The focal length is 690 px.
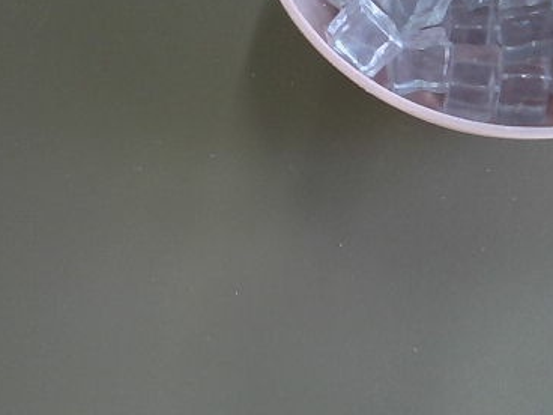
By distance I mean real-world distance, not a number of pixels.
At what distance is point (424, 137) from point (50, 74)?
19.5cm

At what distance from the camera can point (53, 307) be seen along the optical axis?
354 mm

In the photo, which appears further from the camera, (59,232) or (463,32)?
(59,232)

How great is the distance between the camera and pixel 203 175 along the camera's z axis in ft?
1.135

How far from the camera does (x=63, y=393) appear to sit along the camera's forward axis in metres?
0.348

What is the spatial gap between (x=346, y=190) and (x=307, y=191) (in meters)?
0.019

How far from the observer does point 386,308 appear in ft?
1.058

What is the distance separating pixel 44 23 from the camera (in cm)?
37.1

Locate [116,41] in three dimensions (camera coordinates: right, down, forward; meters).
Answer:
(-0.082, -0.086, 0.362)

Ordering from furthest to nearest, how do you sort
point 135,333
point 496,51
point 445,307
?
point 135,333 → point 445,307 → point 496,51

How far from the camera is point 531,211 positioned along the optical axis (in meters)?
0.314

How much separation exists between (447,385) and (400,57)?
14.9 cm

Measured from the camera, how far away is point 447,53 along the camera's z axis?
28.0 cm

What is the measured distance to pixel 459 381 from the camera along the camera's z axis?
313 mm

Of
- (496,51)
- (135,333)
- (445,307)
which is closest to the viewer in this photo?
(496,51)

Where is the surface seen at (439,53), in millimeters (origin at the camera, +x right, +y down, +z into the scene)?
(67, -64, 280)

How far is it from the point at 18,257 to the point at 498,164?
24.0cm

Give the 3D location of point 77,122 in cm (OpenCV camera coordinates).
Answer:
(-10.1, -4.3, 36.2)

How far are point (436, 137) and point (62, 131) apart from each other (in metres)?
0.189

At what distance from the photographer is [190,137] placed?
349 mm

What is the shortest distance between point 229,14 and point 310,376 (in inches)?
7.20

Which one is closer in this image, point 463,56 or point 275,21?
point 463,56

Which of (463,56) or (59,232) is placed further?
(59,232)
